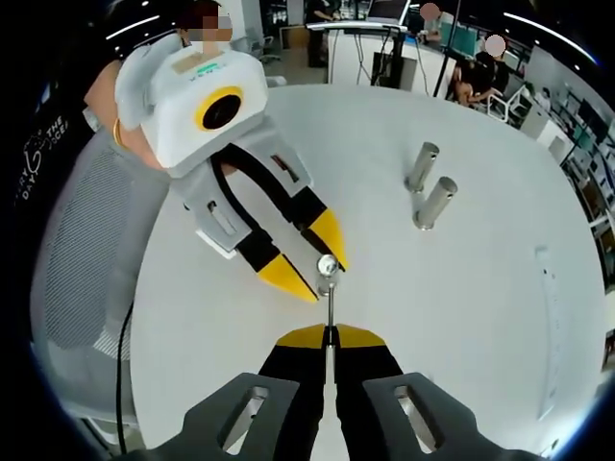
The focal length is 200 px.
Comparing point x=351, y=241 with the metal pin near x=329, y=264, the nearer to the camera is the metal pin near x=329, y=264.
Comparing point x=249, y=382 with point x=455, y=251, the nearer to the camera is point x=249, y=382.
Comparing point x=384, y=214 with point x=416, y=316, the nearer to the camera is point x=416, y=316.
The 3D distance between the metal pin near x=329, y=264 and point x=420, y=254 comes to 11.9 centimetres.
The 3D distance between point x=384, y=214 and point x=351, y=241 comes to 5.1 centimetres.
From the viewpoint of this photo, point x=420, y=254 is 19.2 centimetres away.
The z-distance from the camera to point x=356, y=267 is 18.8 centimetres.
